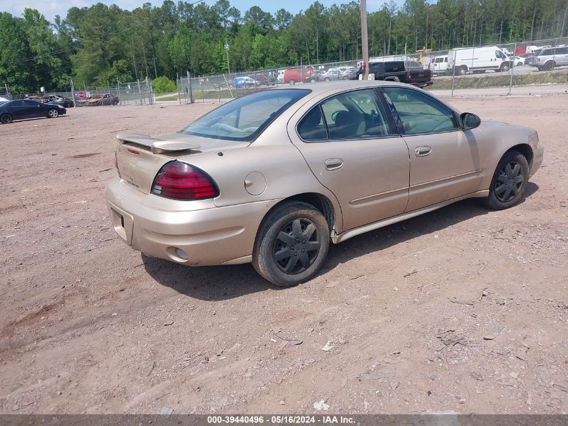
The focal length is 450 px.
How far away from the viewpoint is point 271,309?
3453mm

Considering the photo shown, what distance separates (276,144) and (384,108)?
4.26 feet

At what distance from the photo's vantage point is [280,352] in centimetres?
293

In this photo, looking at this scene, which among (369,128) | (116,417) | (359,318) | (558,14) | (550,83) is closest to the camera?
(116,417)

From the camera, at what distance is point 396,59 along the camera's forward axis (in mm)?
33368

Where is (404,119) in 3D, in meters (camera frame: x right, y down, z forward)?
(1.16, -0.90, 4.35)

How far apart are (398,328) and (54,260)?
3404 mm

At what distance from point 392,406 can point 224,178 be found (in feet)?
6.06

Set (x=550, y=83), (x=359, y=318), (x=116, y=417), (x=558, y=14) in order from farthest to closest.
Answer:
(x=558, y=14), (x=550, y=83), (x=359, y=318), (x=116, y=417)

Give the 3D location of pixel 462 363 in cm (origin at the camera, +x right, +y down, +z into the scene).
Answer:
(107, 90, 269)

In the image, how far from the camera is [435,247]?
14.3 feet

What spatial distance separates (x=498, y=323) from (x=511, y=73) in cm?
2427

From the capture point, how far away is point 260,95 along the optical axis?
446 centimetres

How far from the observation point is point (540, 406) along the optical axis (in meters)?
2.32

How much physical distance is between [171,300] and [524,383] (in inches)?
99.7

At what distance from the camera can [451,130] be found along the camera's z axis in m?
4.64

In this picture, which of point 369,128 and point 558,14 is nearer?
point 369,128

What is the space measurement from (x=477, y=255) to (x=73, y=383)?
11.2 feet

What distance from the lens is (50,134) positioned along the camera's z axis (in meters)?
18.1

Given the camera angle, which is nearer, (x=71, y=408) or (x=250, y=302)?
(x=71, y=408)

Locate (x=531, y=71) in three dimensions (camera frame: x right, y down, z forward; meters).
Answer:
(16.01, -9.19, 29.17)

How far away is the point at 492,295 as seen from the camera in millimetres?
3419

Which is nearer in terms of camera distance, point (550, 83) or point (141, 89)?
point (550, 83)
